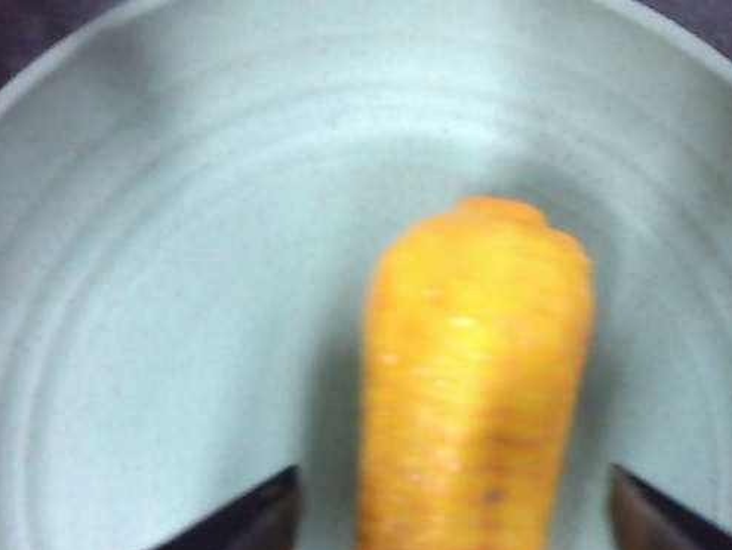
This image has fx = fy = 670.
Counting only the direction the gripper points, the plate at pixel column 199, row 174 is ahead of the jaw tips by 29 millimeters.
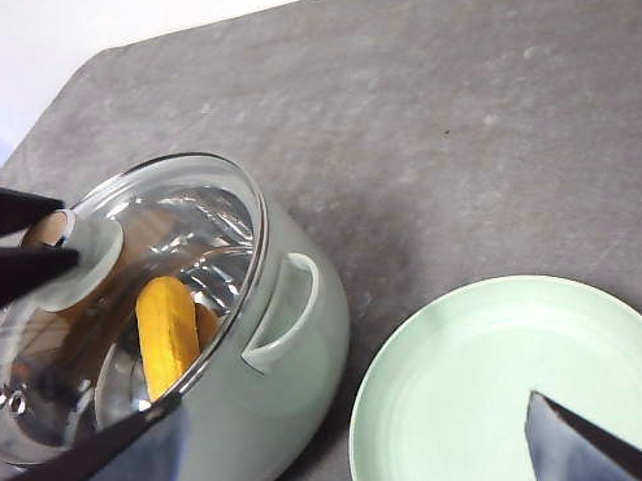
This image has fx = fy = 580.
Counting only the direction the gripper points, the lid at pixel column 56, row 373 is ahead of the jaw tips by 283 millimeters.
